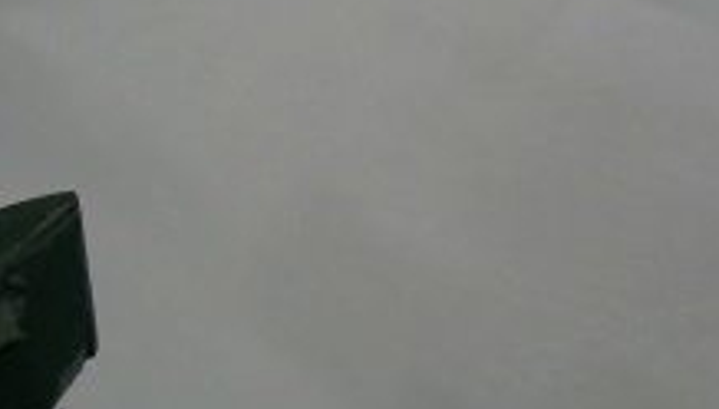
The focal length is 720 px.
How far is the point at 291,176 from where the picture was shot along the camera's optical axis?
226 millimetres

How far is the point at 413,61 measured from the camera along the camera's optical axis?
0.24 meters

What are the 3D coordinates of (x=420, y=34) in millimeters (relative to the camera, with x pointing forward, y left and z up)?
(249, -21, 60)

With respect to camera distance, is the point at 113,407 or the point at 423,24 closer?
the point at 113,407

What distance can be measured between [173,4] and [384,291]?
0.15 meters

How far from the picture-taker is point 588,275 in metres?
0.19

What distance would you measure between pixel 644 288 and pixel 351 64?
12.1cm

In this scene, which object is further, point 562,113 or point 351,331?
point 562,113

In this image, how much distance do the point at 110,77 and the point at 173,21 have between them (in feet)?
0.11

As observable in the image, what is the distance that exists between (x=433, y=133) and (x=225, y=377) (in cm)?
9.6

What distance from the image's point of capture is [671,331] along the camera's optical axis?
0.587ft

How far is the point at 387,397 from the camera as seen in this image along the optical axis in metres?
0.18

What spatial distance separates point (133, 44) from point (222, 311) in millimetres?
123

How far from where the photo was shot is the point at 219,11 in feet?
0.90

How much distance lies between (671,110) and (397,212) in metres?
0.09

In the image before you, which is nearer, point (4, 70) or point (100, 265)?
point (100, 265)

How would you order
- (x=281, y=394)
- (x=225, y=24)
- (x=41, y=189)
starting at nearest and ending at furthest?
(x=281, y=394)
(x=41, y=189)
(x=225, y=24)

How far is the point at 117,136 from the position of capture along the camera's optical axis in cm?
24.9

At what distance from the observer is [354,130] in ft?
0.76

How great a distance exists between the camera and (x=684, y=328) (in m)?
0.18

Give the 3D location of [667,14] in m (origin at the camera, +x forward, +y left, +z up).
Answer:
(0.234, -0.102, 0.063)

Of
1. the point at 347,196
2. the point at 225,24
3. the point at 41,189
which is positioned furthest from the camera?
the point at 225,24

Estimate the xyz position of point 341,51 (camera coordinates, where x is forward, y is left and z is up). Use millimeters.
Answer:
(252, 6, 54)
